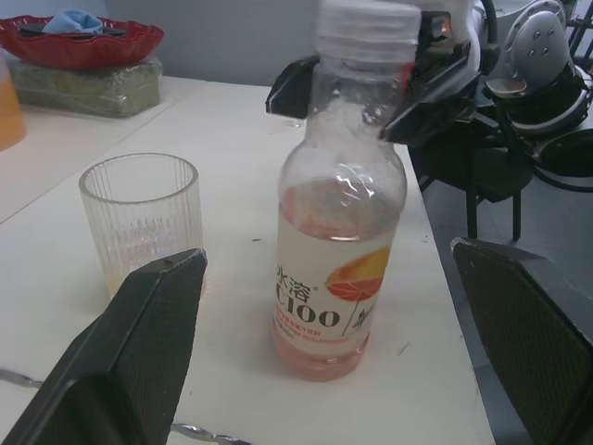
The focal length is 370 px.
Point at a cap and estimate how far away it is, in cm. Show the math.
Pixel: (357, 30)
Endpoints: (317, 28), (417, 33)
Span in the image = √((417 - 317)² + (33 - 28)²) = 100 px
True span ≈ 3.8 cm
Depth = focal length × true span / span in the image = 370 × 3.8 / 100 = 14.1 cm
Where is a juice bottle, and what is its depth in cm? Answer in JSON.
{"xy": [15, 115], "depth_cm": 44.7}
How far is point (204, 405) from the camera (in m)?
0.202
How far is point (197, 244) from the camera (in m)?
0.245
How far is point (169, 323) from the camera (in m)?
0.073
